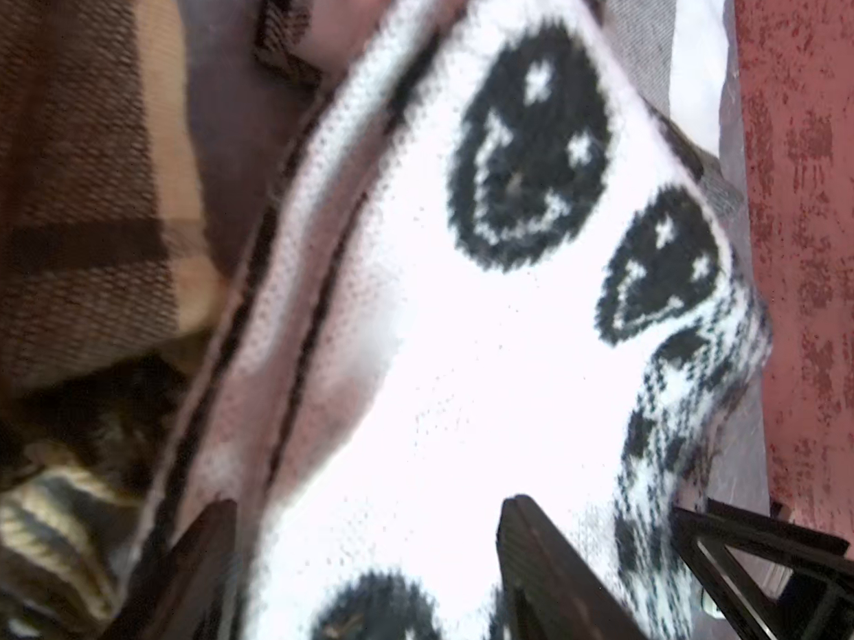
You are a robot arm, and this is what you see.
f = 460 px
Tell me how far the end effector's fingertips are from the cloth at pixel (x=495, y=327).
~6 centimeters
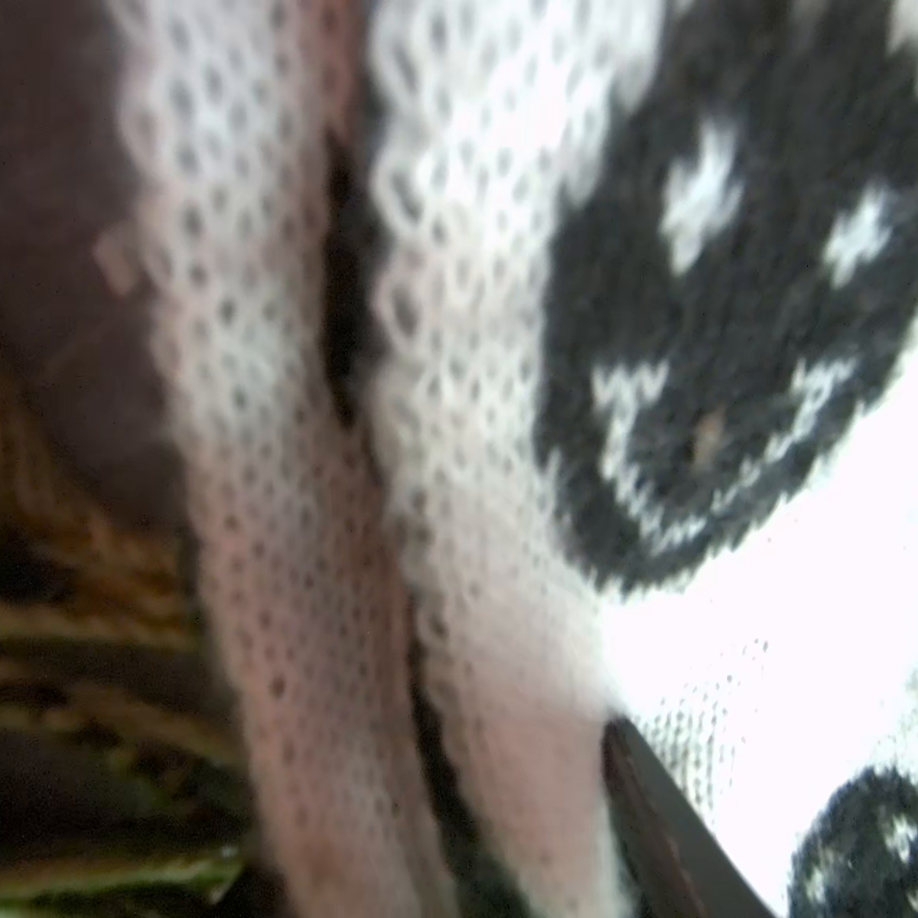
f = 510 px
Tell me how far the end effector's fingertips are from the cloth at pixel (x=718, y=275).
~8 centimeters
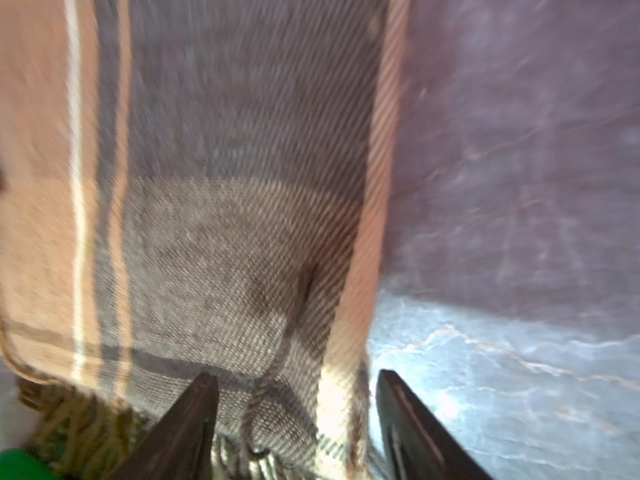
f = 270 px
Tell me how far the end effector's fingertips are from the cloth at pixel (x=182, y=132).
~10 centimeters
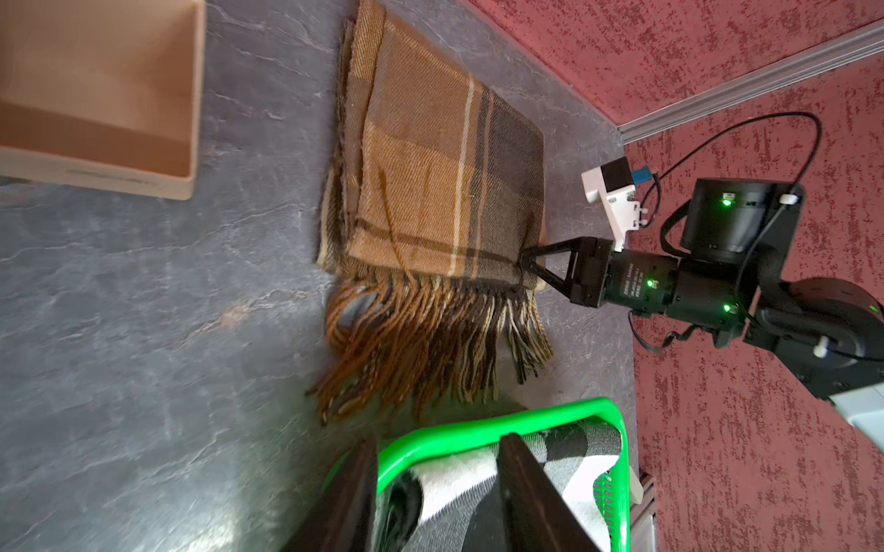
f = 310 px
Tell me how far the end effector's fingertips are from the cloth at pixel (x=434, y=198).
~24 centimeters
